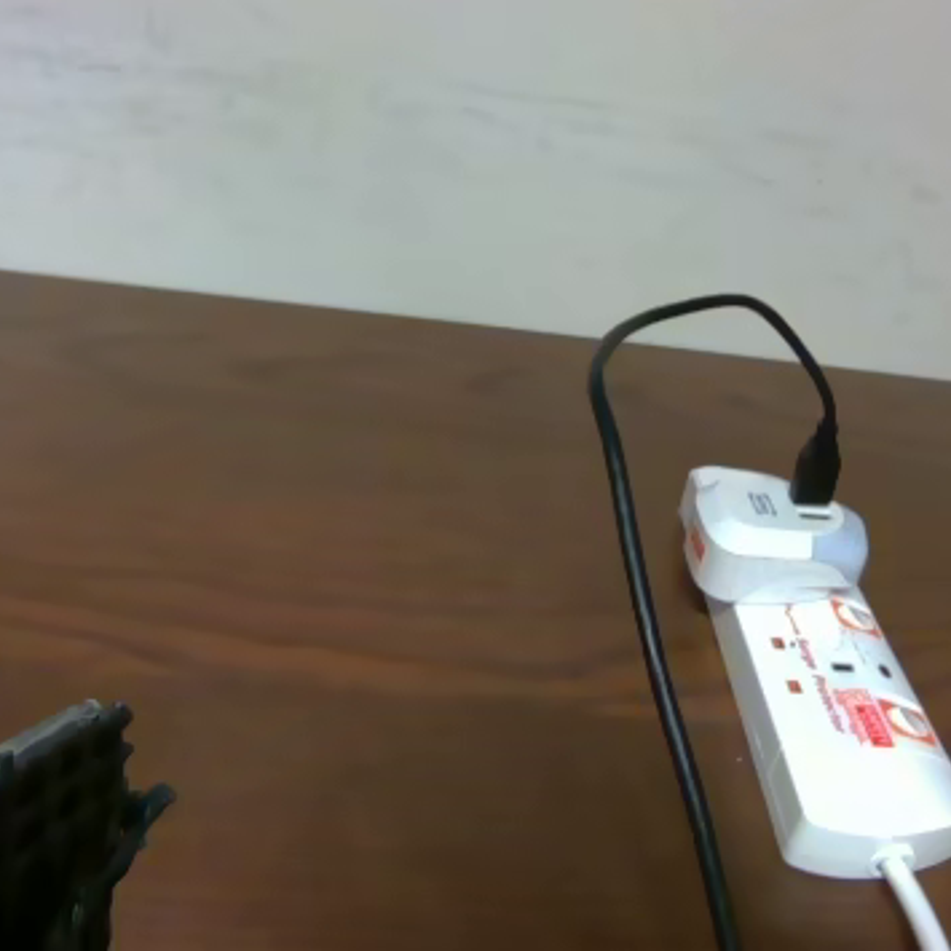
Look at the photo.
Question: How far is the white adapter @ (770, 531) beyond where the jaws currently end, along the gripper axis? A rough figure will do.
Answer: 23 cm ahead.

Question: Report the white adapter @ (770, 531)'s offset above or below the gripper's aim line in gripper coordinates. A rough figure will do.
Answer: Move the gripper 10 cm down.

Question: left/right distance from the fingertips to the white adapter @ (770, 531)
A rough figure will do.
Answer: 9 cm to the right or so.

